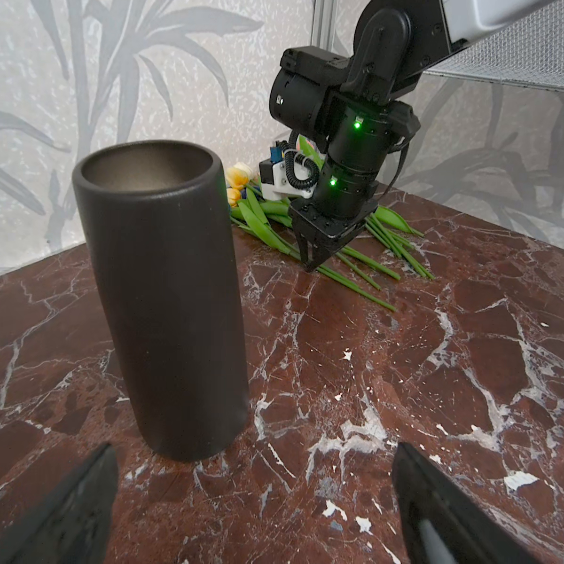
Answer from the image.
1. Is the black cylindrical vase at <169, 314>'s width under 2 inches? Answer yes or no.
no
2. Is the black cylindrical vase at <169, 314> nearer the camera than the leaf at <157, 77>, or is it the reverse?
the black cylindrical vase
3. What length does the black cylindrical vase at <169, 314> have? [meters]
0.217 meters
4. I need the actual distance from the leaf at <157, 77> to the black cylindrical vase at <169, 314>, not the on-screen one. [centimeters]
48.0 centimeters
